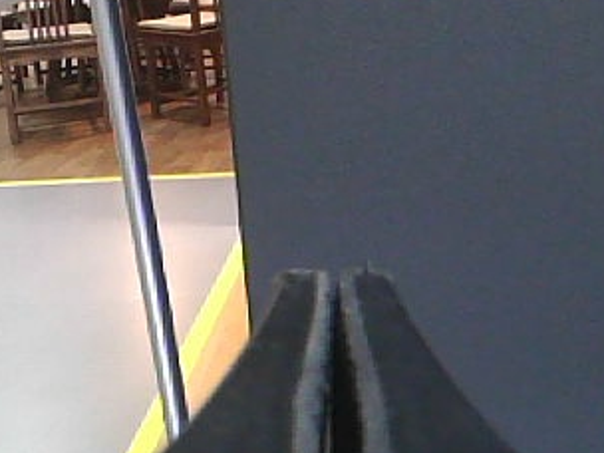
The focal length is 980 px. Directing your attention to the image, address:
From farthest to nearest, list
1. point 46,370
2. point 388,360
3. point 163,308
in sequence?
point 46,370 > point 163,308 > point 388,360

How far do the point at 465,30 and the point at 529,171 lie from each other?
86 mm

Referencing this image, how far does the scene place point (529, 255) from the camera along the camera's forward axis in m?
0.549

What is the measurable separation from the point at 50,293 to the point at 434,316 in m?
2.410

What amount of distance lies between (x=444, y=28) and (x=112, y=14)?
43.9 cm

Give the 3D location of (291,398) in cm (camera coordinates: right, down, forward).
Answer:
(-0.1, 1.5, 8.9)

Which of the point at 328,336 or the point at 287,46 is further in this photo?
the point at 287,46

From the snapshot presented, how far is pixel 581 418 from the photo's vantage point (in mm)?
581

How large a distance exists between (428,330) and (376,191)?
8.7cm

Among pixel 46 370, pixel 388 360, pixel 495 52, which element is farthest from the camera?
pixel 46 370

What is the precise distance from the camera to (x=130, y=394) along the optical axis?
223.4cm

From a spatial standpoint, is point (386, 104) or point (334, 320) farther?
point (386, 104)

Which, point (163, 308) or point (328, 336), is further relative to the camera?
point (163, 308)

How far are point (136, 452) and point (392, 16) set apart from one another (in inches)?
63.99

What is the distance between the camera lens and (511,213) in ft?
1.774

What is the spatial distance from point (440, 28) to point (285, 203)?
0.130 meters

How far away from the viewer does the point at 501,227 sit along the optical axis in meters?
0.544

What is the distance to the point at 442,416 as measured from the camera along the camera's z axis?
0.086m

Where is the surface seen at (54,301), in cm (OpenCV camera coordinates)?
(-67.5, 19.9, 277.7)

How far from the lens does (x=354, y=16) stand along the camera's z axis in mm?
510

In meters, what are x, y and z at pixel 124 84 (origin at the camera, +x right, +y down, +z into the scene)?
(-0.159, -0.127, 0.877)

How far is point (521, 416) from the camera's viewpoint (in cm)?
58.3

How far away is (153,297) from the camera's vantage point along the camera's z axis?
94.2cm
